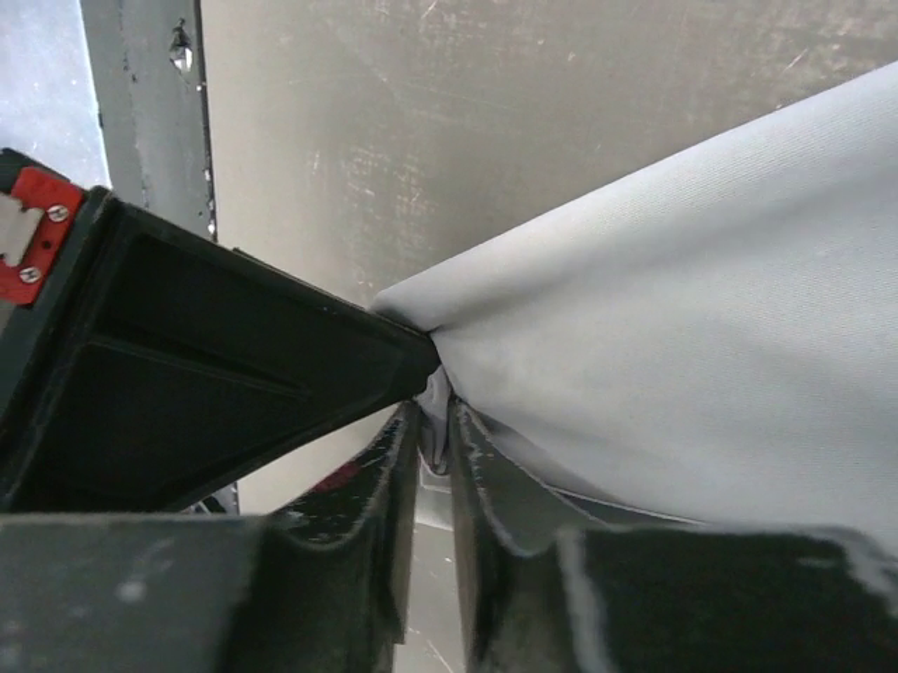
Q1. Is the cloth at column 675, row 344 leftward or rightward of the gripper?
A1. right

